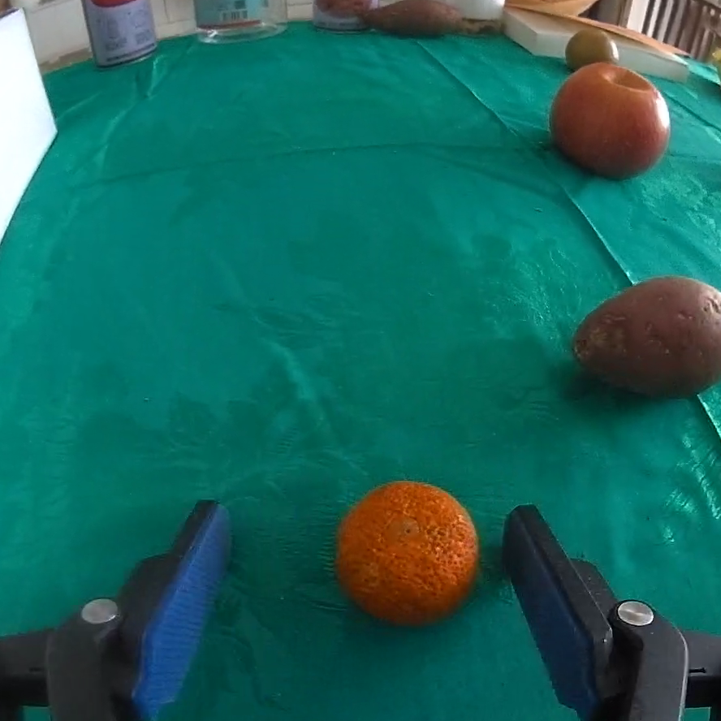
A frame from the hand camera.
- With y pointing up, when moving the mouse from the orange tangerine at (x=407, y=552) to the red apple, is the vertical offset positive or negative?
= positive
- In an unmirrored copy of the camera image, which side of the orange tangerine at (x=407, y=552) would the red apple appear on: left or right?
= right
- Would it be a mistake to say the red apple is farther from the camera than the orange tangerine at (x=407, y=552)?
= no
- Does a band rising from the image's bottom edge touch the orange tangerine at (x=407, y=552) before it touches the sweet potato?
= yes
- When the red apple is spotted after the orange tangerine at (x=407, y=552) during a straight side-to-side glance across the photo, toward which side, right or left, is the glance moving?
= right
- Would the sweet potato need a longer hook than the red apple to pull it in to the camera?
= yes
